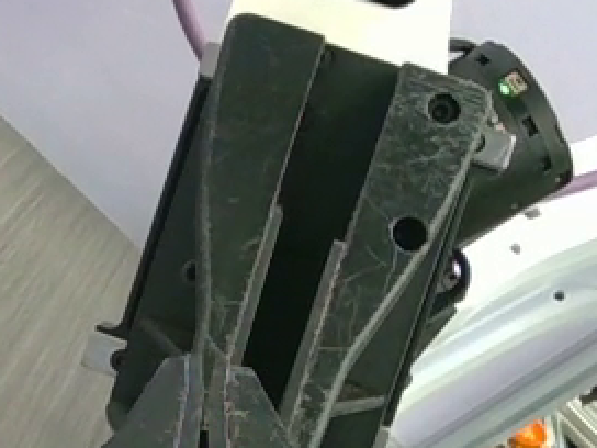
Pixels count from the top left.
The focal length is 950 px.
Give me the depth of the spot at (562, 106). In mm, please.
783 millimetres.
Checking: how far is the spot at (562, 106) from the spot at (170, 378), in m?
0.703 metres.
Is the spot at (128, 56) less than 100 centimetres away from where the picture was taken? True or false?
True.
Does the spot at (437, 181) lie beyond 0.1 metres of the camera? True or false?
True.
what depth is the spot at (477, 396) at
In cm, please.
89.2 centimetres.
